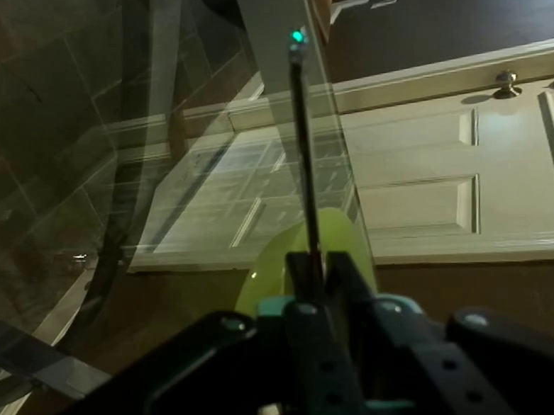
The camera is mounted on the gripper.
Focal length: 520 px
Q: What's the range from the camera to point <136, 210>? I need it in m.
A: 0.381 m
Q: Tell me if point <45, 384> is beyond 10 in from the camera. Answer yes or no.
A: Yes
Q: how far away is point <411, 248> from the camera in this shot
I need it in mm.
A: 923 mm
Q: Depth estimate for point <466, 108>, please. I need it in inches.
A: 56.7 in
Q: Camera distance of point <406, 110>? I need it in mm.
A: 1530 mm
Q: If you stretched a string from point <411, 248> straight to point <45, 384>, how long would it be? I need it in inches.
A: 25.0 in
